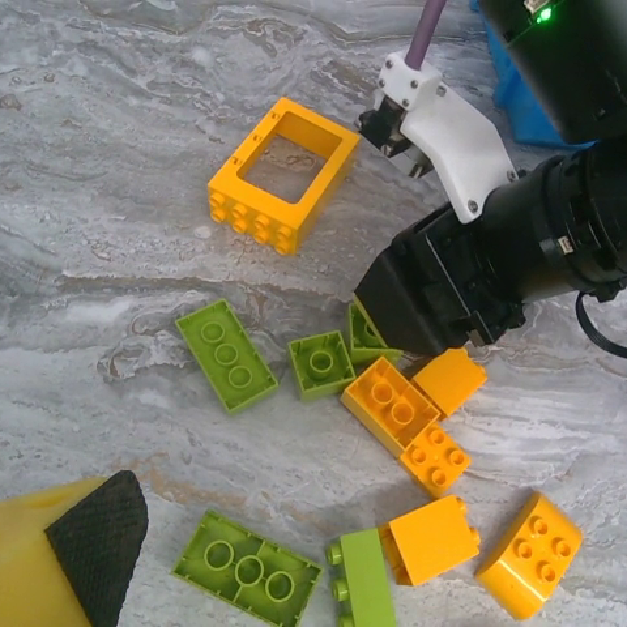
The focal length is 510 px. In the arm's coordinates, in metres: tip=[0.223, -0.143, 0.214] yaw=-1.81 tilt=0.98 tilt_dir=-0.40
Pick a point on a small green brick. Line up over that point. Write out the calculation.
Small green brick: at (324, 371)
Where the gripper would land: (302, 565)
Error right in the picture ~ 0.004 m
Error up in the picture ~ 0.099 m
Picture right, in the arm's axes = (cos(yaw), sin(yaw)) = (cos(-1.81), sin(-1.81)) = (-0.237, -0.972)
Picture up, in the arm's axes = (-sin(yaw), cos(yaw)) = (0.972, -0.237)
Move = error right * picture right + error up * picture up = 0.004 * (-0.237, -0.972) + 0.099 * (0.972, -0.237) = (0.095, -0.027) m
New position = tip + move = (0.223, -0.143) + (0.095, -0.027) = (0.318, -0.170) m
Length of the move = sqrt(0.095**2 + (-0.027)**2) = 0.099 m
Lined up before moving (within 0.02 m)? 0.099 >= 0.02, so no
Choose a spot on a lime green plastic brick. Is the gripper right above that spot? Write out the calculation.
Lime green plastic brick: at (231, 562)
Where the gripper would land: (302, 565)
Error right in the picture ~ -0.034 m
Error up in the picture ~ 0.001 m
Picture right, in the arm's axes = (cos(yaw), sin(yaw)) = (cos(-1.81), sin(-1.81)) = (-0.237, -0.972)
Picture up, in the arm's axes = (-sin(yaw), cos(yaw)) = (0.972, -0.237)
Move = error right * picture right + error up * picture up = -0.034 * (-0.237, -0.972) + 0.001 * (0.972, -0.237) = (0.009, 0.033) m
New position = tip + move = (0.223, -0.143) + (0.009, 0.033) = (0.232, -0.110) m
Length of the move = sqrt(0.009**2 + 0.033**2) = 0.034 m
Lined up (within 0.02 m)? 0.034 >= 0.02, so no
